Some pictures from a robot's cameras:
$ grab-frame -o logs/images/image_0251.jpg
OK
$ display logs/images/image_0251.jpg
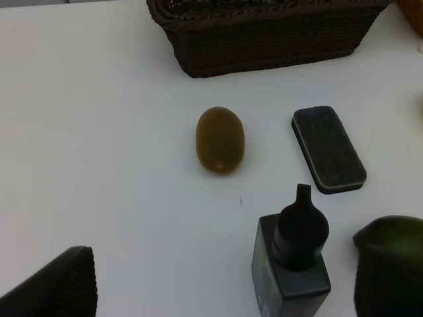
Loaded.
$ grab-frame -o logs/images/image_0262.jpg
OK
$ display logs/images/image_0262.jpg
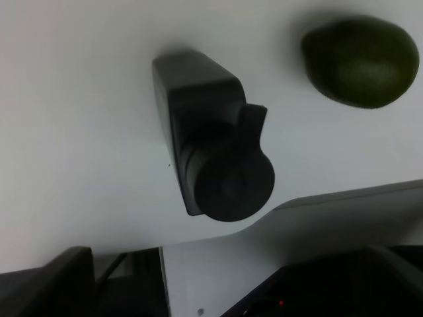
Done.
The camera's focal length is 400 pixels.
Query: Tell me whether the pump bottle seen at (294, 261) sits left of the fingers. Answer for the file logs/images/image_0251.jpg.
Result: No.
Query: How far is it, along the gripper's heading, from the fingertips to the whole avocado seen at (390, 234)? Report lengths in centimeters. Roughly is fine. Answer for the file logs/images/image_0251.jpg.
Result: Approximately 20 cm.
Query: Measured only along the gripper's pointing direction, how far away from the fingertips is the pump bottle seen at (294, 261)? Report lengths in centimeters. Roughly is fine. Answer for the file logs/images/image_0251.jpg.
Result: 12 cm forward.
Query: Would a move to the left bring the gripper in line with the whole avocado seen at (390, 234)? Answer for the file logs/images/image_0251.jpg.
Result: No.
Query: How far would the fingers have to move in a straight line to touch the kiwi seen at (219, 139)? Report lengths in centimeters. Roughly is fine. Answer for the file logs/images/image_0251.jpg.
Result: The gap is 31 cm.
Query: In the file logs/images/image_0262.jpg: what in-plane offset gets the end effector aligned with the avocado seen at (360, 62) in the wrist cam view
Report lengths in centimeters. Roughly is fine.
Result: Shift it 9 cm to the right and 3 cm up.
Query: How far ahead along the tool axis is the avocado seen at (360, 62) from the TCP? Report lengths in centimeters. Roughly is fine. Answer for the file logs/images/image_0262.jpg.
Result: Approximately 15 cm.
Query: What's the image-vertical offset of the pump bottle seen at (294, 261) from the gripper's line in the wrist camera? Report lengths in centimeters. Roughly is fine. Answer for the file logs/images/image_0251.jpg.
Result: Go 9 cm down.
